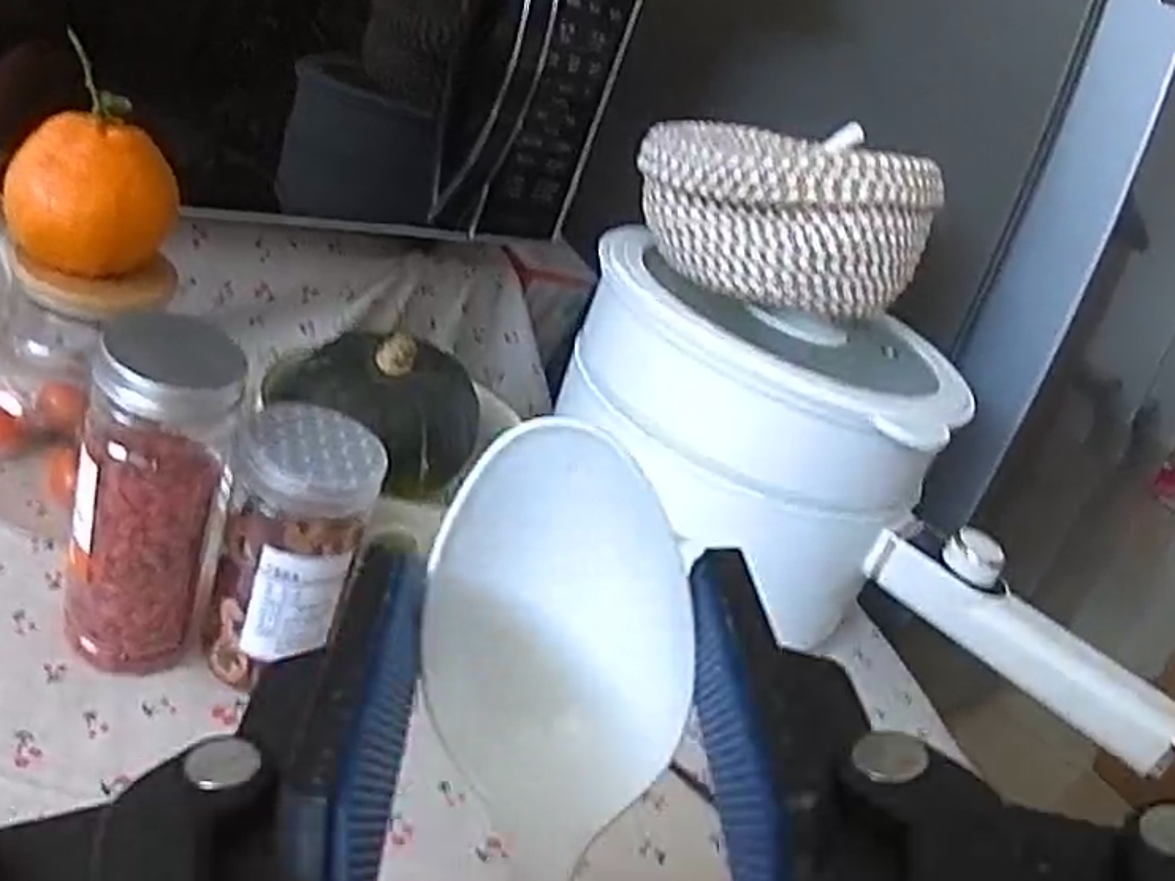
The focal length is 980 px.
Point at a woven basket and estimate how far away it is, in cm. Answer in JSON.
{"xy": [790, 208], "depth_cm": 48.8}
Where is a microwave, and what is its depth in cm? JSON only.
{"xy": [276, 18], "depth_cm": 50.9}
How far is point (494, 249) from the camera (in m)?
0.773
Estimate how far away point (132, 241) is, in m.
0.401
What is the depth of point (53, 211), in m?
0.377
